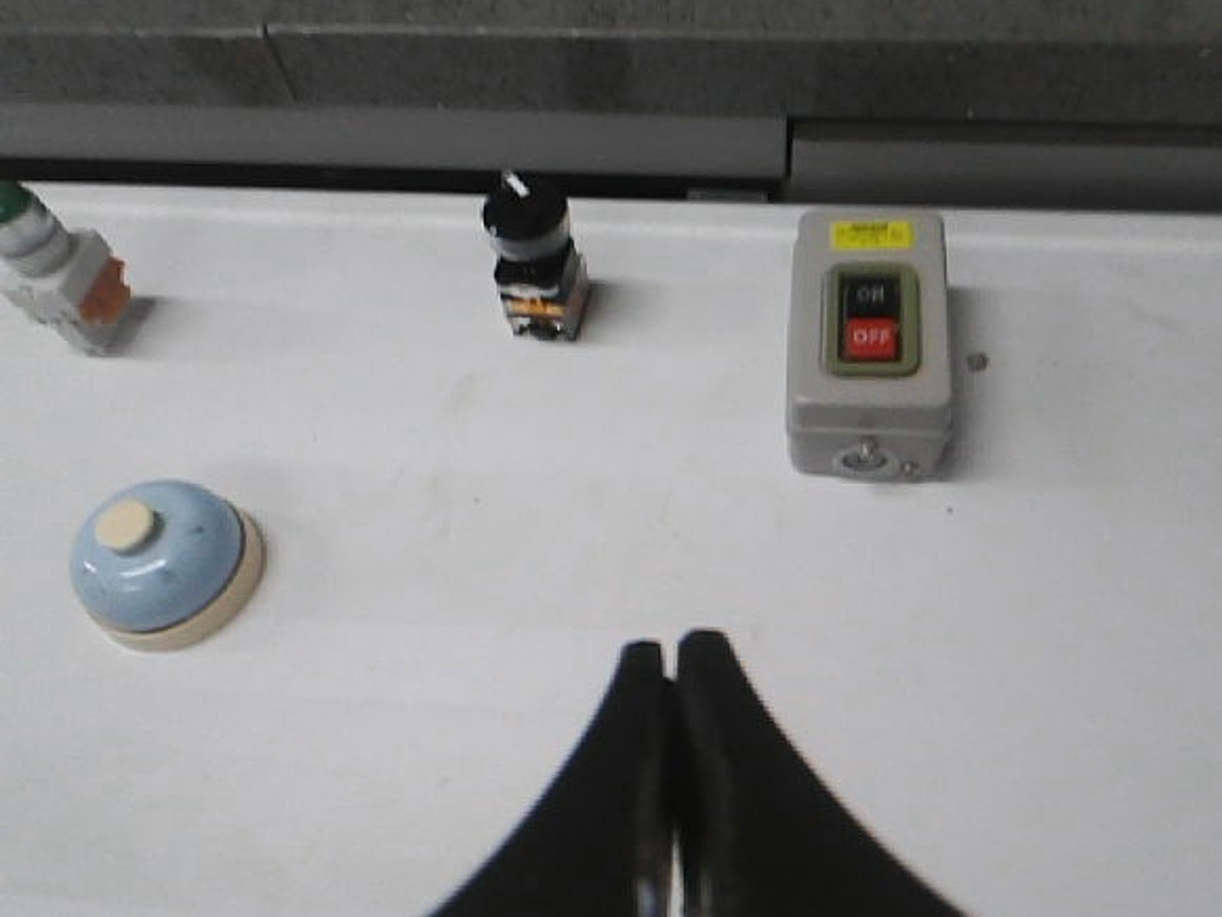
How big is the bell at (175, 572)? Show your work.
Actual span ≈ 6.0 cm
Edges: (105, 503), (226, 623)
Span in pixels = √((226 - 105)² + (623 - 503)²) = 170 px
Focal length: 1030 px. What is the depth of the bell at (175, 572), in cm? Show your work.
Distance from the camera = focal length · actual span / span in pixels = 1030 · 6.0 / 170 = 36.4 cm
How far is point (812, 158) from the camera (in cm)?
47.9
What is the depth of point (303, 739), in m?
0.360
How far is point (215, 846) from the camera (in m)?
0.341
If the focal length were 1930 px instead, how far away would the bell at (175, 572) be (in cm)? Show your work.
Distance from the camera = focal length · actual span / span in pixels = 1930 · 6.0 / 170 = 68.1 cm
